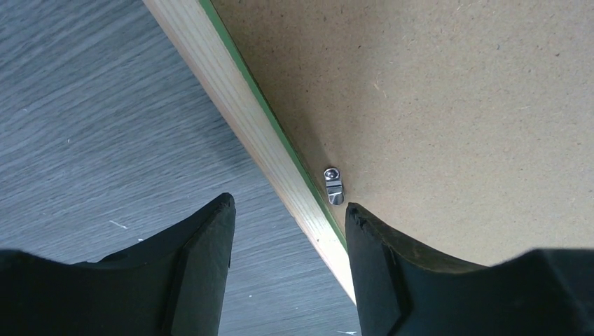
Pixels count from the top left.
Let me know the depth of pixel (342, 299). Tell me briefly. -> Seen from the camera, pixel (342, 299) lies at a depth of 10.2 inches.
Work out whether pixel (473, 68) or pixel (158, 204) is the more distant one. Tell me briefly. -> Between pixel (473, 68) and pixel (158, 204), the object deeper in the scene is pixel (158, 204).
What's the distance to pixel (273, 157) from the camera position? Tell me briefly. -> Relative to the camera, pixel (273, 157) sits at a depth of 4.9 inches.
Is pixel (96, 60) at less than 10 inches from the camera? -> yep
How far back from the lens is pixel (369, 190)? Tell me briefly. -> Relative to the camera, pixel (369, 190) sits at a depth of 6.0 inches.
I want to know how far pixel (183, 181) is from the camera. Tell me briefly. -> The distance from the camera to pixel (183, 181) is 6.3 inches.
